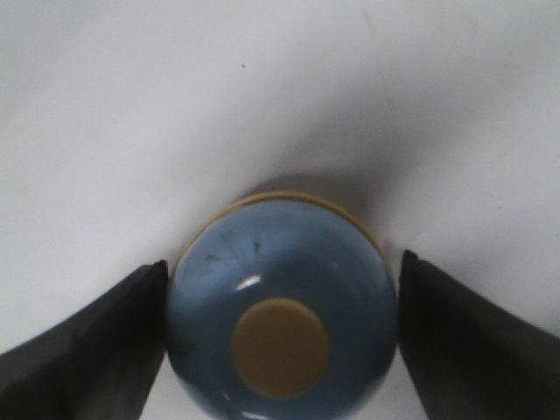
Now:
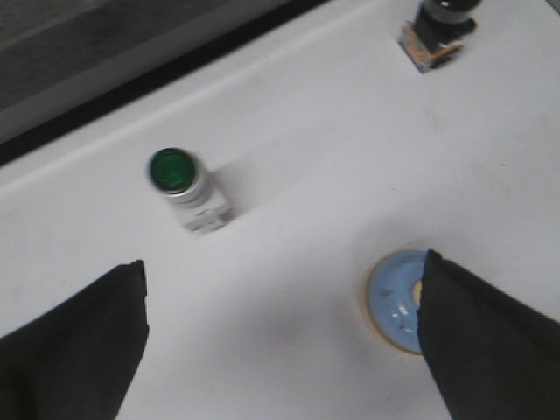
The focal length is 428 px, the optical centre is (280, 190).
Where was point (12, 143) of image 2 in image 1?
out of view
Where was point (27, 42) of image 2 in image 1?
out of view
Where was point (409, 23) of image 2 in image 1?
out of view
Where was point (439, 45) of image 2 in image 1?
out of view
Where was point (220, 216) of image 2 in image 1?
out of view
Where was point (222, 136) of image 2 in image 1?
out of view
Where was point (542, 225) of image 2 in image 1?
[534, 96]
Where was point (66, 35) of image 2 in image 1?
out of view
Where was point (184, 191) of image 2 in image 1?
out of view
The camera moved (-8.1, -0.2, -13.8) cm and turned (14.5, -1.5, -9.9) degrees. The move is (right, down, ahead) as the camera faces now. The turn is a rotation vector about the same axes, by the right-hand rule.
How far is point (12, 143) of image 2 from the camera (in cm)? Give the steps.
Match in image 1: out of view, so can't triangulate
Estimated depth ≈ 30.1 cm
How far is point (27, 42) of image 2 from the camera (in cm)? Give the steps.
Match in image 1: out of view, so can't triangulate
Estimated depth ≈ 21.7 cm
